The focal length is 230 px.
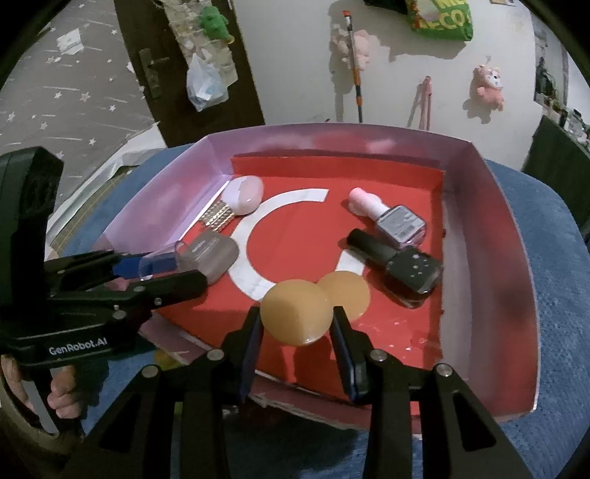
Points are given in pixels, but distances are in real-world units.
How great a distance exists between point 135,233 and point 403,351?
0.264 meters

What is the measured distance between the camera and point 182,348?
4.94 inches

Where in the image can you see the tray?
(516, 294)

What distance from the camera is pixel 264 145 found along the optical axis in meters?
0.245

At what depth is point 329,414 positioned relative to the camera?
0.085 m

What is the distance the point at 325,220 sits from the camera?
20.9 centimetres

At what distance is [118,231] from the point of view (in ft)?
0.583

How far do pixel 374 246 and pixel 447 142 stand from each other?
5.25 inches

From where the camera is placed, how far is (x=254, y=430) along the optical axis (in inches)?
4.29

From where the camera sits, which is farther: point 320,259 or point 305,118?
point 305,118

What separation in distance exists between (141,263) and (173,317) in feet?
0.179

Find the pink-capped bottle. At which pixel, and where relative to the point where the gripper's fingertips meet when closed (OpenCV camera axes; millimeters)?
(387,217), offset (72, -67, 38)

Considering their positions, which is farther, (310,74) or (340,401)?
(310,74)

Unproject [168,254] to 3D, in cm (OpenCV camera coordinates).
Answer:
(-9.1, -0.1, 14.5)

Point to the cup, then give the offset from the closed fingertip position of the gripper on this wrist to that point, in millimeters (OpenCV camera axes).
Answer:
(159, 264), offset (-101, -31, 15)

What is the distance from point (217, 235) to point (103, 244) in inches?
4.83

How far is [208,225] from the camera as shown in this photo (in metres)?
0.208

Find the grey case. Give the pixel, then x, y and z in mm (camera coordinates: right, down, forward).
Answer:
[214, 255], at (-68, 0, 181)

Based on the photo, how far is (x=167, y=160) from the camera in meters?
0.435

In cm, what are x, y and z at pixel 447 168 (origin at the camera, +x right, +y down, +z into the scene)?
(15.3, -8.8, 17.7)

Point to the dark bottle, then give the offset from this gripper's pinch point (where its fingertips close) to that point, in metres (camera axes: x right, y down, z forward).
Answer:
(401,265), offset (0.069, -0.030, 0.009)

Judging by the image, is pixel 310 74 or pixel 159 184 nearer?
pixel 159 184
